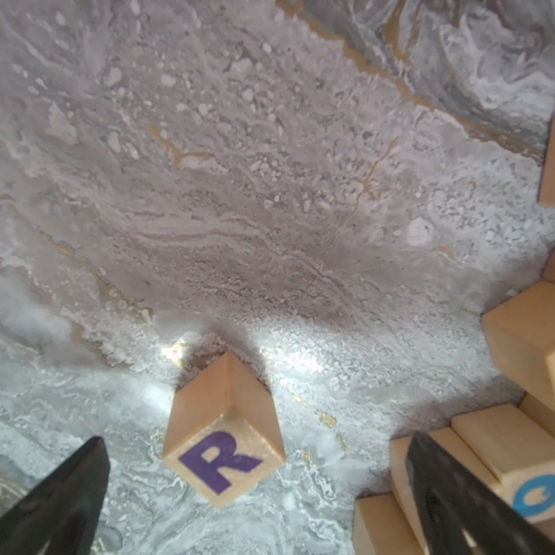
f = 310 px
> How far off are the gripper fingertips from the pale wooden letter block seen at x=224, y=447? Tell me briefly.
It's 1.2 cm.
